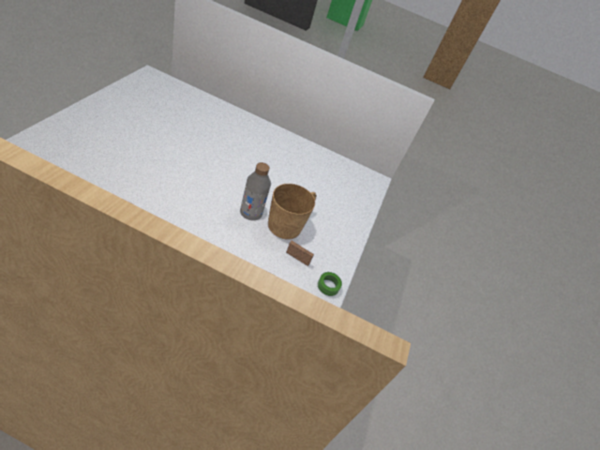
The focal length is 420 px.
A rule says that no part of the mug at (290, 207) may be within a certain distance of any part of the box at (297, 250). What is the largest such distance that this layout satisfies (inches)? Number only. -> 1
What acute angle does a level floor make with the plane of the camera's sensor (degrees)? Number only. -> 46
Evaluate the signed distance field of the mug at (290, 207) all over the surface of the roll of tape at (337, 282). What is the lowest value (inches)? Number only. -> 5
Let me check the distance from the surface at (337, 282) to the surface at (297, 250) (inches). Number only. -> 4
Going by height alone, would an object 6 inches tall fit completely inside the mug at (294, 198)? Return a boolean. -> False
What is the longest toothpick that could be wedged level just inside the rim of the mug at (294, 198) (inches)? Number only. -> 4
